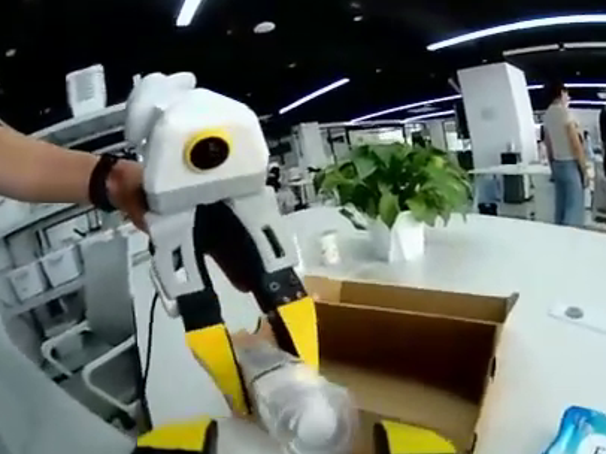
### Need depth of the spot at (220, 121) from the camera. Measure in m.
0.157m.

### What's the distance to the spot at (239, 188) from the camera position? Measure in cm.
19.4cm.

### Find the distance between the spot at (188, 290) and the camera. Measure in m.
0.161m.

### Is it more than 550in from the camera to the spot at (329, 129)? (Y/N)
N.

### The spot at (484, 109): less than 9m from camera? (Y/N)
Y.

